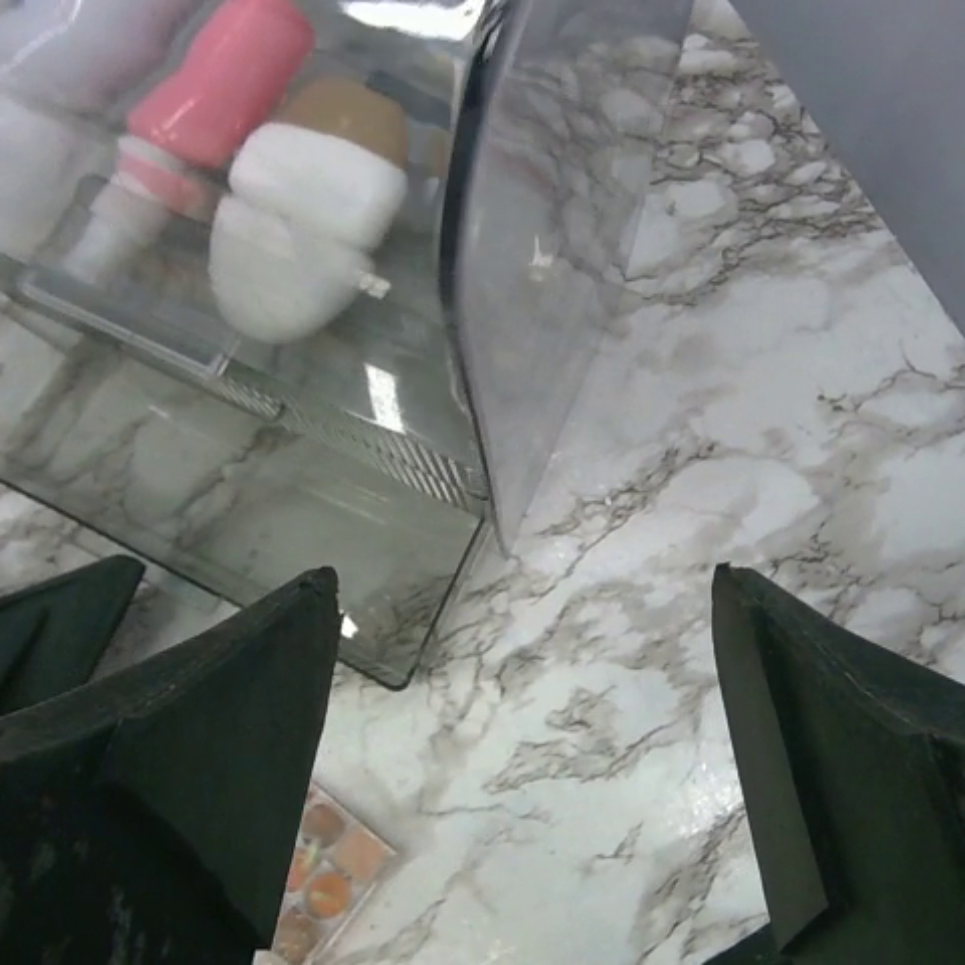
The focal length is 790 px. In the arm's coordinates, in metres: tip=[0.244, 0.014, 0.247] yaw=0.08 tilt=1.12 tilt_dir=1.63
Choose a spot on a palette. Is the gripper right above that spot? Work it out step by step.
Palette: pixel (340, 863)
Spot straight below the gripper: (538, 653)
Gap right in the image ~ -0.091 m
Gap up in the image ~ -0.091 m
Image right, in the arm's axes = (cos(yaw), sin(yaw)) = (cos(0.08), sin(0.08)) = (0.997, 0.080)
Image up, in the arm's axes = (-sin(yaw), cos(yaw)) = (-0.080, 0.997)
Move = gap right * image right + gap up * image up = -0.091 * (0.997, 0.080) + (-0.091) * (-0.080, 0.997) = (-0.083, -0.098) m
Goal = tip + move = (0.244, 0.014) + (-0.083, -0.098) = (0.161, -0.084) m
Length of the move = sqrt((-0.083)**2 + (-0.098)**2) = 0.128 m
Lined up (within 0.02 m)? 0.128 >= 0.02, so no
